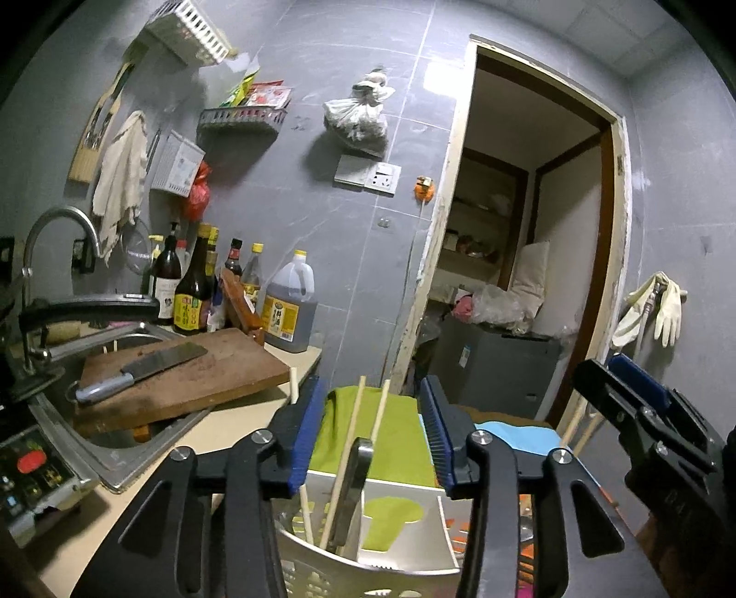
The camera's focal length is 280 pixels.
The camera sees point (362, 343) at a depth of 788 millimeters.
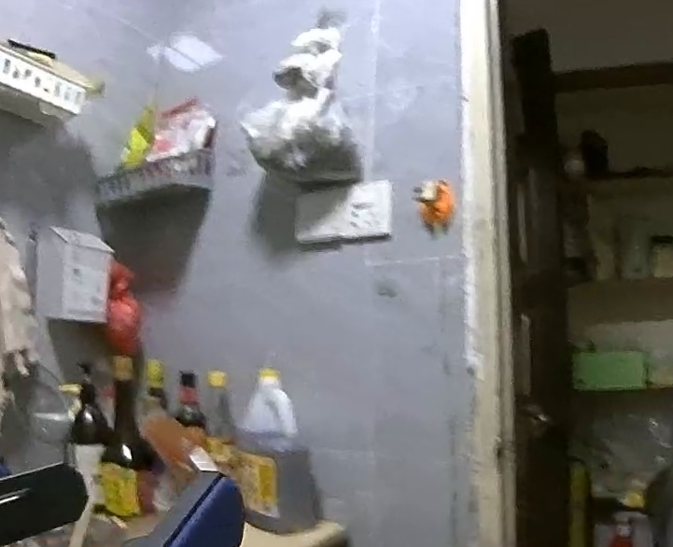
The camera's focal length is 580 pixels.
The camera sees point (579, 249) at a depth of 1933 millimeters.
